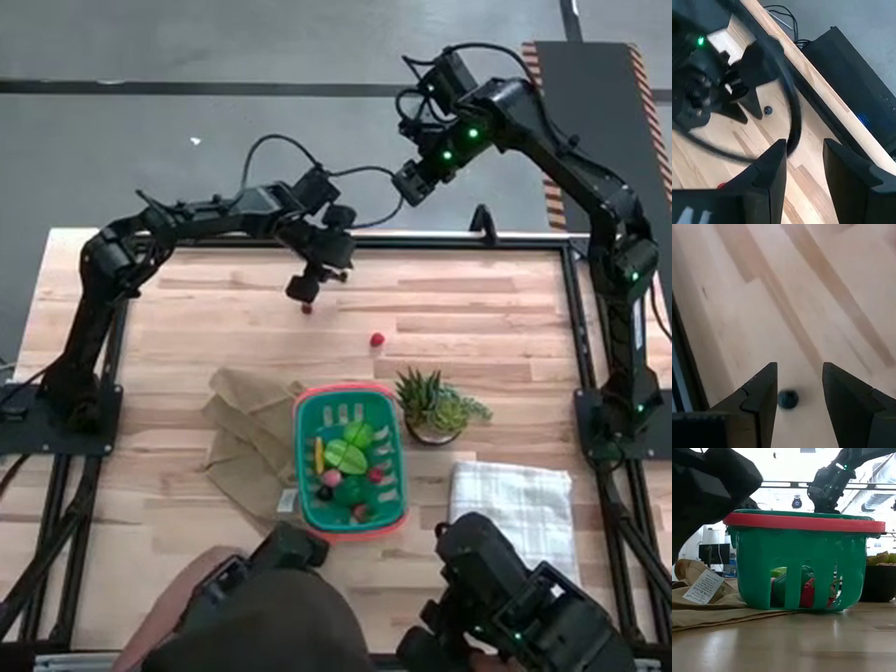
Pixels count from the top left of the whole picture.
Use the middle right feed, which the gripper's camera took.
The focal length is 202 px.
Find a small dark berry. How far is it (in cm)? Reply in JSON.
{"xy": [788, 399], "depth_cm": 13.7}
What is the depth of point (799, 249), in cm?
17.4
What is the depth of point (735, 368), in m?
0.16
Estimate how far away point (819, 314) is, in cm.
15.6
